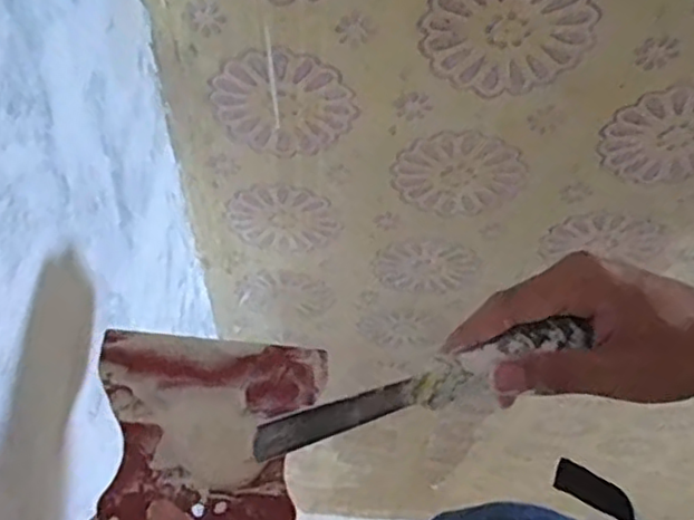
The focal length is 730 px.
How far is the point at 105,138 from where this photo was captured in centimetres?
41.3

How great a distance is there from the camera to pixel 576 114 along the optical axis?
0.518m

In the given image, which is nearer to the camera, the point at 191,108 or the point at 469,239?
the point at 191,108

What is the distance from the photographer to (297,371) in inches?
16.07

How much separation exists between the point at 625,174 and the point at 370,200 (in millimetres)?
208

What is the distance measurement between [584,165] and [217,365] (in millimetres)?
334

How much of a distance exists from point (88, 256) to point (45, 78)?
11.5cm

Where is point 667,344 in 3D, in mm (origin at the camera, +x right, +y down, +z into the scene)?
(159, 42, 362)

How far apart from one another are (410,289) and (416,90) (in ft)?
0.997

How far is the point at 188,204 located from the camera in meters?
0.660

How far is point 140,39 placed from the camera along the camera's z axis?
46.5 centimetres

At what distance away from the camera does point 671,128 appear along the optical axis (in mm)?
520

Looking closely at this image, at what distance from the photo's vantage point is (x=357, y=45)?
477 millimetres

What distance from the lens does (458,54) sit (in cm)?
47.7

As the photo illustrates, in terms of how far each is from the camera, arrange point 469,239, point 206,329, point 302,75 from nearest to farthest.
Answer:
point 302,75 → point 469,239 → point 206,329

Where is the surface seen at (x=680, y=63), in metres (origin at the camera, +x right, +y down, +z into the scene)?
(0.212, -0.125, 0.464)

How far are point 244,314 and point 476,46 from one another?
486 millimetres

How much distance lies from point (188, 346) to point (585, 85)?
311 millimetres

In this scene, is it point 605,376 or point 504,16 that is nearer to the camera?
point 605,376

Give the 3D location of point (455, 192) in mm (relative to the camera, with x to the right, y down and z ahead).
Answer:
(92, -57, 616)

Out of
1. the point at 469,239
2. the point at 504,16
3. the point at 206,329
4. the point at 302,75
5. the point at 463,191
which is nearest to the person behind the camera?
the point at 504,16

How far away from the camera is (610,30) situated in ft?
1.468

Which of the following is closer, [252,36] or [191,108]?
[252,36]
